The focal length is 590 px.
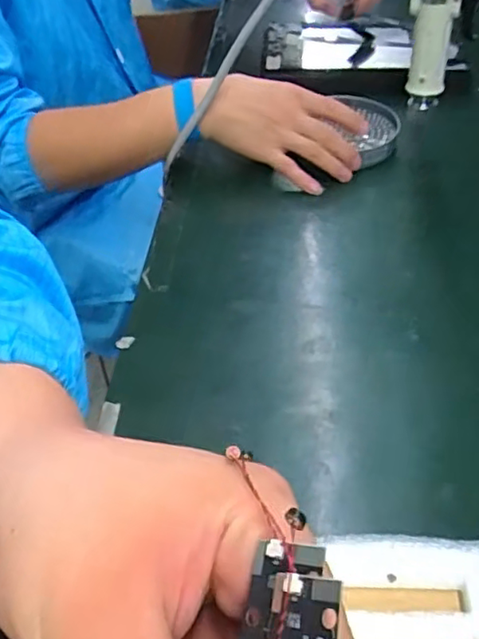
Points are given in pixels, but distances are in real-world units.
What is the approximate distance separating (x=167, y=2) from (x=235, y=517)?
1.774 m

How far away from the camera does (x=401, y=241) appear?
1.764 feet

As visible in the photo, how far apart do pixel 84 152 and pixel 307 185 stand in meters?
0.222

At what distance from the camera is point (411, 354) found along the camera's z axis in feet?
1.402

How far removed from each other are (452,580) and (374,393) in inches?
5.90

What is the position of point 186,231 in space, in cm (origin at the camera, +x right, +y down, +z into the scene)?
(-4.9, -8.1, 54.0)

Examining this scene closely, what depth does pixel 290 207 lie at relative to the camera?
56.6 centimetres

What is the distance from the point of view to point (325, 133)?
1.841 ft

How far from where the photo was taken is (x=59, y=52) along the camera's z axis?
633mm

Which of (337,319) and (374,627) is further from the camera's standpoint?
(337,319)

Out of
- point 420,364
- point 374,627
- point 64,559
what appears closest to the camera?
point 64,559

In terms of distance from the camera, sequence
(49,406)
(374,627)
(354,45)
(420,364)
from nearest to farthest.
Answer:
(49,406) < (374,627) < (420,364) < (354,45)

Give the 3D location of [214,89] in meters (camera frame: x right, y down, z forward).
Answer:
(-0.024, -0.225, 0.565)

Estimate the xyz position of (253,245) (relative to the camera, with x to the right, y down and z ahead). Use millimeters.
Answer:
(12, -66, 519)

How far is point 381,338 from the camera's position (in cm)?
44.0

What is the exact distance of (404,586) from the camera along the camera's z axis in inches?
10.94

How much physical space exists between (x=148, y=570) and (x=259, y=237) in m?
0.403

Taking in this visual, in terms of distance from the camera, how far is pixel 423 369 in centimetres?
41.6

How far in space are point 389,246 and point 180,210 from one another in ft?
0.650

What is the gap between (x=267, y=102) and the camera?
0.569 meters

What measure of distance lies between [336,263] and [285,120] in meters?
0.160

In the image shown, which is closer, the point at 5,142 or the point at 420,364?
the point at 420,364

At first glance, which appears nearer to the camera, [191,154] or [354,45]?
[191,154]
